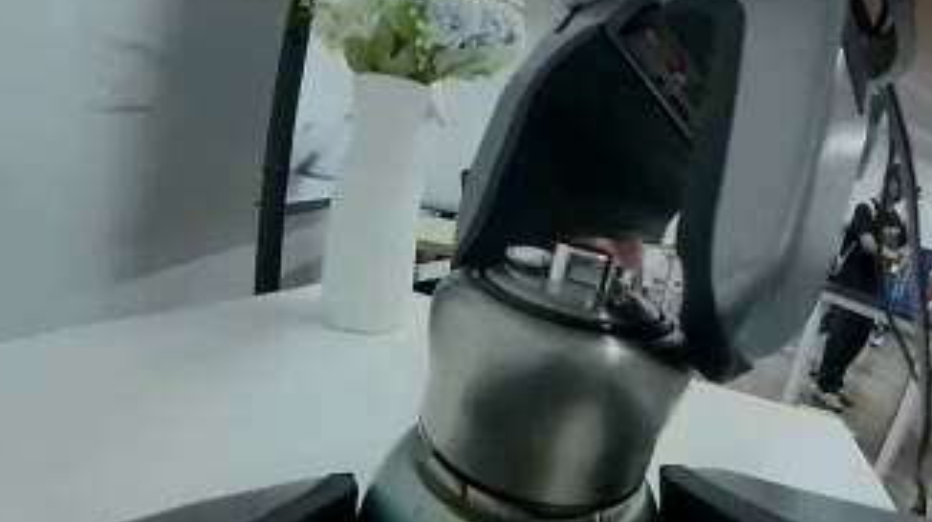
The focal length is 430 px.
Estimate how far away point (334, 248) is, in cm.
40.0
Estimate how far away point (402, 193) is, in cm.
40.7
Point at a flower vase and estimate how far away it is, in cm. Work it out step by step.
Position in the image: (374, 216)
Edges: (332, 199), (418, 207)
Apparent size = √((418 - 332)² + (207 - 199)²) = 86 px
Physical size ≈ 8.3 cm
Depth = focal length × physical size / apparent size = 430 × 8.3 / 86 = 41.5 cm
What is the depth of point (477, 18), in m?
0.324
